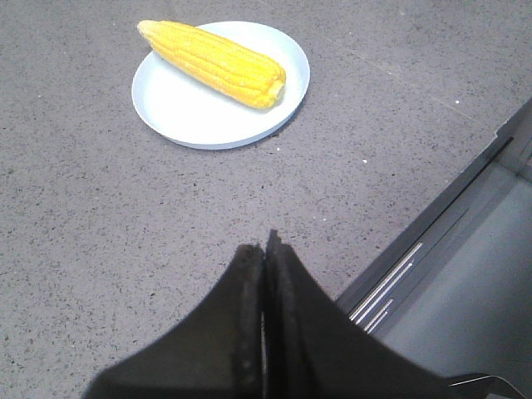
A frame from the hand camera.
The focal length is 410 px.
How broad is the corn at (215, 61)?
Answer: Roughly 4.9 cm
